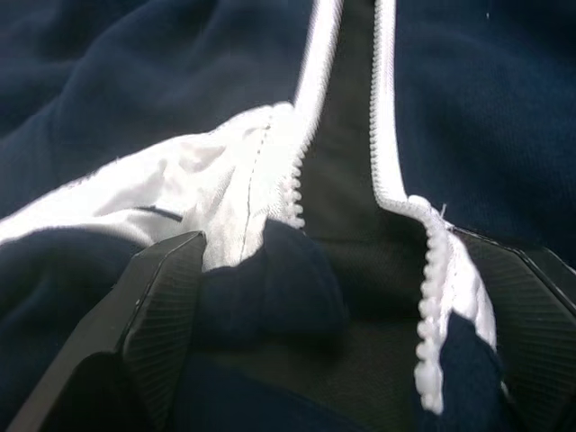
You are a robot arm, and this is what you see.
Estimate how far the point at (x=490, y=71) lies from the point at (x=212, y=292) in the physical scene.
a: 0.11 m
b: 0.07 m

a

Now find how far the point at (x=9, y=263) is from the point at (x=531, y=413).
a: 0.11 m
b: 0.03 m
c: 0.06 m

a

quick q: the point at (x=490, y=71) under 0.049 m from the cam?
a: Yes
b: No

b

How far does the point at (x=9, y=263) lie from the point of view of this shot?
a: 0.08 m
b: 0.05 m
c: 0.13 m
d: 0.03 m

a

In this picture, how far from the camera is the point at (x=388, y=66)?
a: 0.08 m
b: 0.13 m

b

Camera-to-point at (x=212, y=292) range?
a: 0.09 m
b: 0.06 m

a

